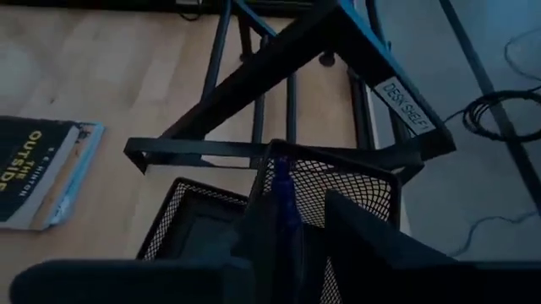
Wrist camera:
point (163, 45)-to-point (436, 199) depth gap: 23 inches
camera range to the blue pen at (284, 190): 4 inches
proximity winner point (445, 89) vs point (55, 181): point (55, 181)
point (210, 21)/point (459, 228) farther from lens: point (459, 228)
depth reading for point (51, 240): 13 inches
